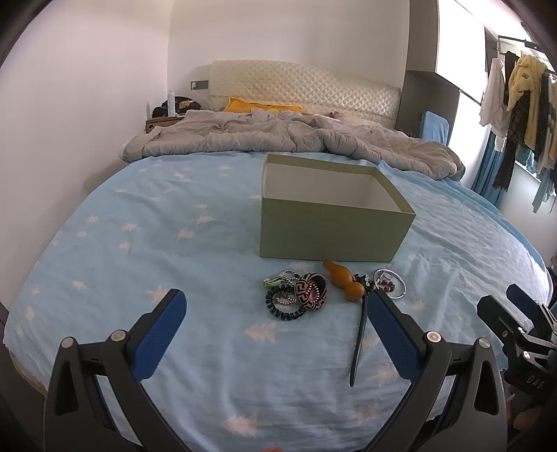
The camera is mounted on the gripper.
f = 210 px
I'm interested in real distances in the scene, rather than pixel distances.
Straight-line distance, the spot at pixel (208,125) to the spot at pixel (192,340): 927 mm.
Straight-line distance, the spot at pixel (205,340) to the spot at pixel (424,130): 1924 mm.
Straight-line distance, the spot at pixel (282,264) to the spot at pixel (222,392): 203 mm.
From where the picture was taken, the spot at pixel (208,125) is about 874 mm away.
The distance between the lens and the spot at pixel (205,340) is 209 mm.
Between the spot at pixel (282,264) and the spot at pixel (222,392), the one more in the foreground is the spot at pixel (222,392).
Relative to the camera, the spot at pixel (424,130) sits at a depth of 1298 mm.
